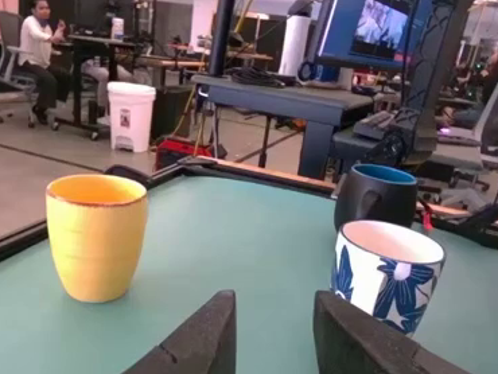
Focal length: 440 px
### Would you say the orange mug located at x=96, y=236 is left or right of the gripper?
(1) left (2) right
1

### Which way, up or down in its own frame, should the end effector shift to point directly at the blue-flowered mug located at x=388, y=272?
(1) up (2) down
2

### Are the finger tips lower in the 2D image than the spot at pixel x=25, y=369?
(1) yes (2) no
2

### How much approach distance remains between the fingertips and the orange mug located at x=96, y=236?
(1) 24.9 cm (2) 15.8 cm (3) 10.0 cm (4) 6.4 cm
1

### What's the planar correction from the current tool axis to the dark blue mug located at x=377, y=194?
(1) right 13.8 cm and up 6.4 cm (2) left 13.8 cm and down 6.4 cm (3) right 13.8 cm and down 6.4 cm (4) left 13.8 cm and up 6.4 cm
3

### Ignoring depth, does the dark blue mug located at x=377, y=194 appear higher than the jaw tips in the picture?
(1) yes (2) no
1

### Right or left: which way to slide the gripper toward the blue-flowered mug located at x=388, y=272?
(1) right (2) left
1

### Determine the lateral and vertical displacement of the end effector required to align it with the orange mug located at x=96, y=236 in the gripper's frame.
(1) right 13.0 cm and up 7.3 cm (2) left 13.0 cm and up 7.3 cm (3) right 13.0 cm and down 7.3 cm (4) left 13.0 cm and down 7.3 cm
4

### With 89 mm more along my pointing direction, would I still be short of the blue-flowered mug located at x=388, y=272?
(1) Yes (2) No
1

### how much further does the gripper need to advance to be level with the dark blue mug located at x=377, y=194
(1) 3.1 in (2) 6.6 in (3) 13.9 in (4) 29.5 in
3

